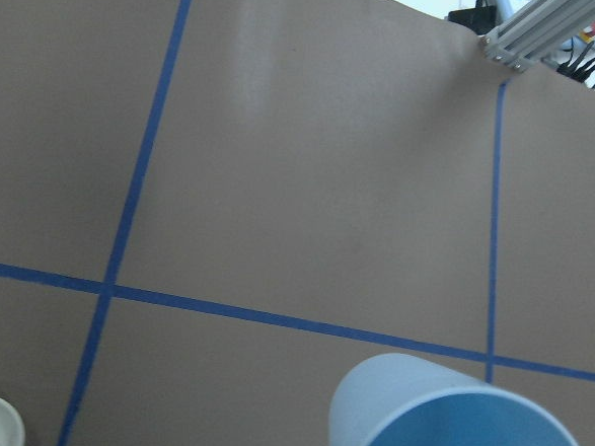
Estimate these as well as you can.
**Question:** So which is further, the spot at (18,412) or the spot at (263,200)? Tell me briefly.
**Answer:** The spot at (263,200) is the farther one.

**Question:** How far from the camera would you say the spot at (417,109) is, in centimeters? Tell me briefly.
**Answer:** Looks like 55.3 cm.

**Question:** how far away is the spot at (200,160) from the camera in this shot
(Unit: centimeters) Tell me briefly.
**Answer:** Depth: 44.7 cm.

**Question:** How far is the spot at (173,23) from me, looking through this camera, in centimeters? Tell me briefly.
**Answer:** I'd estimate 47.0 cm.

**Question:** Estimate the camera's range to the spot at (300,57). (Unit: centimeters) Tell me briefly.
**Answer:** Maybe 51.3 cm.

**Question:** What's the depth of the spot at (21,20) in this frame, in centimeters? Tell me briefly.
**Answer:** Depth: 41.9 cm.

